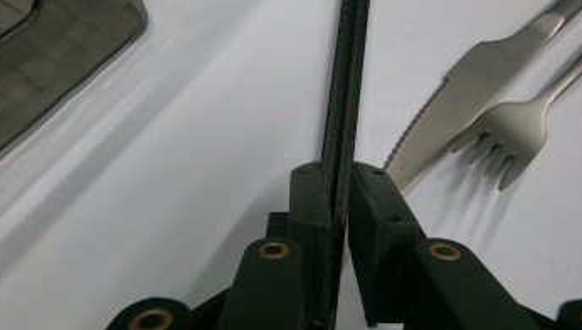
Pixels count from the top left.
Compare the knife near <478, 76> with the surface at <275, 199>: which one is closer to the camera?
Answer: The surface at <275, 199> is closer to the camera.
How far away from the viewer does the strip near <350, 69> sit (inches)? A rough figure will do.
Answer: Looks like 6 inches.
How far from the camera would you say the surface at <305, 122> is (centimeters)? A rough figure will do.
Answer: 14 centimeters from the camera.
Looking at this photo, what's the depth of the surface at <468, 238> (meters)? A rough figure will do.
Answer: 0.12 meters, roughly.
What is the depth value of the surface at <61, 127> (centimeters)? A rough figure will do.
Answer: 13 centimeters or so.
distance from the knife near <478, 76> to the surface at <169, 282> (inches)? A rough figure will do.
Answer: Somewhere around 5 inches.
